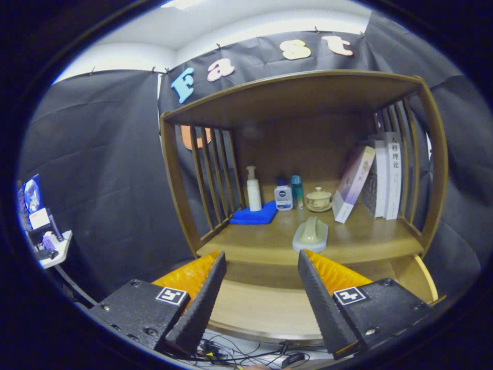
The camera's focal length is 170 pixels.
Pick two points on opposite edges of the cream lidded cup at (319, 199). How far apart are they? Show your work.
Physical size ≈ 8.6 cm
Endpoints: (305, 200), (331, 199)
Apparent size = √((331 − 305)² + (200 − 199)²) = 26 px
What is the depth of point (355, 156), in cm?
43.5
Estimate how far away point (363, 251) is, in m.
0.269
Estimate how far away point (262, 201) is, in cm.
65.7
